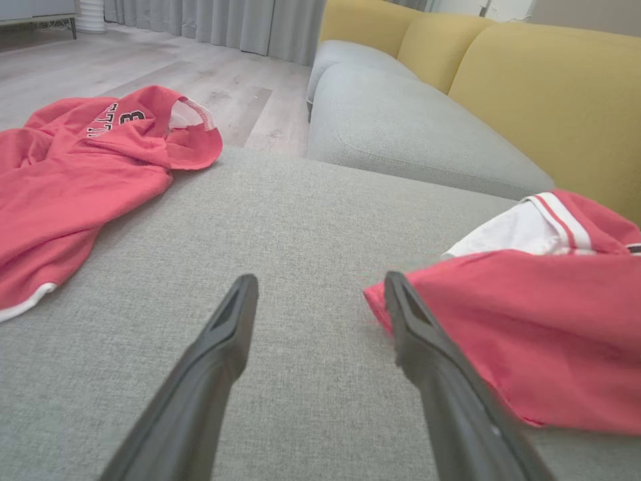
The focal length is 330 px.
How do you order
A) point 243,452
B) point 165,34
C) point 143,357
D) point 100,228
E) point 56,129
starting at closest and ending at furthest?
point 243,452 → point 143,357 → point 100,228 → point 56,129 → point 165,34

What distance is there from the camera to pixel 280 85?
2451 mm

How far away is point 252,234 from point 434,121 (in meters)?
0.719

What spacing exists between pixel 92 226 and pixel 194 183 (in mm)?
119

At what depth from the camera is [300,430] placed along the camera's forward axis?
16.5 centimetres

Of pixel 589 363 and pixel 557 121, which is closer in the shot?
pixel 589 363

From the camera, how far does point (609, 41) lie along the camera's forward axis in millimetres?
787

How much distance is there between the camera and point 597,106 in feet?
2.462

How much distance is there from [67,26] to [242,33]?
4.948ft

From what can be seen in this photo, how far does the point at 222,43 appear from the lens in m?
3.399

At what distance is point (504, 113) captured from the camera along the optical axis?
3.597 ft

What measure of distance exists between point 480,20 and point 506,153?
112.4 cm

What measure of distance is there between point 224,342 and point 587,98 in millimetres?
1041

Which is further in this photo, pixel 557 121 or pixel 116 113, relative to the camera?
pixel 557 121

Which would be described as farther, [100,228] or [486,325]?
[100,228]

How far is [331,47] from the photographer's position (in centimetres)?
201.2

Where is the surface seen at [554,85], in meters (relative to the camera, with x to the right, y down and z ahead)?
(0.650, -0.432, 0.901)

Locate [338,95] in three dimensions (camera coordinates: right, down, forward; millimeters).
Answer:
(53, -435, 994)

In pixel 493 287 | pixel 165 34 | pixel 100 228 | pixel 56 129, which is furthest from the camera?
pixel 165 34

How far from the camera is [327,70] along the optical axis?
148.2cm

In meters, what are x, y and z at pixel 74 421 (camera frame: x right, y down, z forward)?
(-0.118, 0.087, 0.148)

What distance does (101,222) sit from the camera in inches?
8.98

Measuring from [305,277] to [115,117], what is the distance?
0.278m
